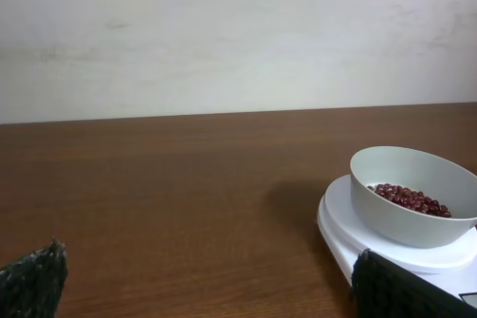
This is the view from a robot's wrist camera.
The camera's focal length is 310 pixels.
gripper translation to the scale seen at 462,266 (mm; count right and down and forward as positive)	(222, 136, 132)
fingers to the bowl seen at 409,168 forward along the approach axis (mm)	230
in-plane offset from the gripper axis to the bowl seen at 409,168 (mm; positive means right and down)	(216, 90)
